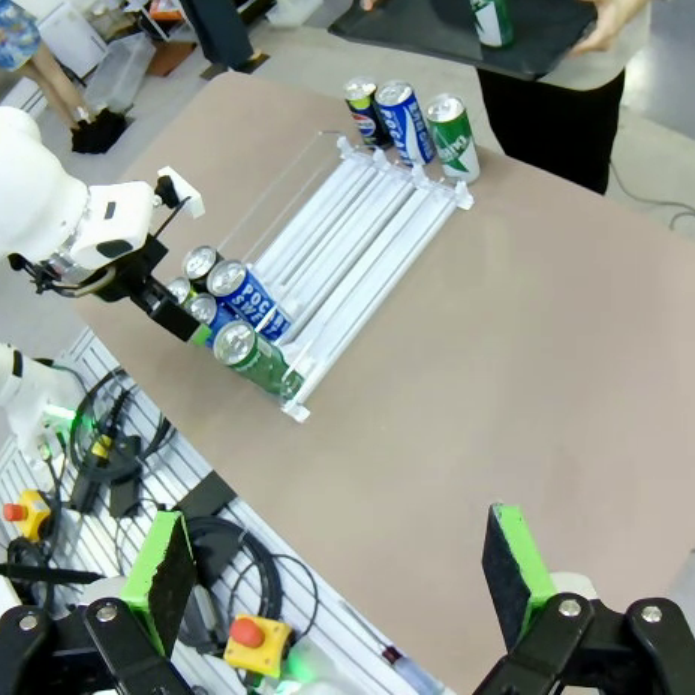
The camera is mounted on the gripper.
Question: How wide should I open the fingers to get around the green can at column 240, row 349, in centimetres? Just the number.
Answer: 4.7

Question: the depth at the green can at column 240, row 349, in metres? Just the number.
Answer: 0.582

